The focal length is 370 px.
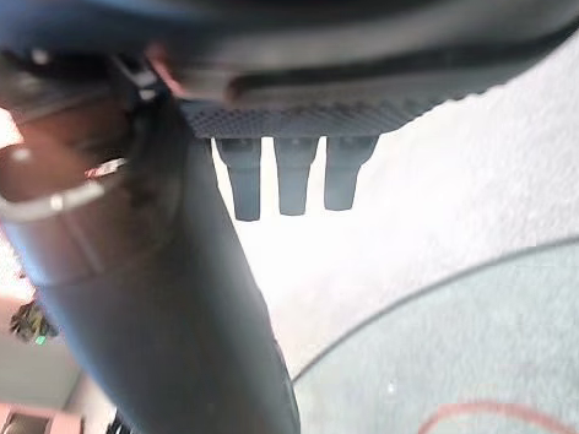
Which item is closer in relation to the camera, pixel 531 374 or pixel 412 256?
pixel 531 374

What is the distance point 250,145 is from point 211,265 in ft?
0.15

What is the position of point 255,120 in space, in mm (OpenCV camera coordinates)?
(-6, -17, 64)

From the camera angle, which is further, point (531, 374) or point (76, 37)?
point (531, 374)

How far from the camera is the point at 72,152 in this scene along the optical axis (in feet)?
0.18

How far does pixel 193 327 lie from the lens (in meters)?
0.06

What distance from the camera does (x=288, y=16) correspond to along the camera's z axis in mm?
45

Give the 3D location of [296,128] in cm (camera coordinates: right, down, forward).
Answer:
(0.1, -1.6, 6.9)

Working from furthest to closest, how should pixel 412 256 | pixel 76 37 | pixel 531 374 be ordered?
pixel 412 256 → pixel 531 374 → pixel 76 37

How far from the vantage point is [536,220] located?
1.856ft

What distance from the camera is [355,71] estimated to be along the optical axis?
0.05 meters

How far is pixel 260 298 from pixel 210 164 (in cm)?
3.1

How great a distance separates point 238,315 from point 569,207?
0.60 metres

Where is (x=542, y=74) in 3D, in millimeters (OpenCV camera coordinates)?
(414, -234, 660)

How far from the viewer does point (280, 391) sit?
81mm

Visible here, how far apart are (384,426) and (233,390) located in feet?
2.21

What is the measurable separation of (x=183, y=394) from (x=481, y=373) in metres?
0.58

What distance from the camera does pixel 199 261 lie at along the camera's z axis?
6.1 cm

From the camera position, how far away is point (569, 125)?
582 mm

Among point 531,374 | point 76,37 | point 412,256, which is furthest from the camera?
point 412,256

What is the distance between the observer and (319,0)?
0.147 feet
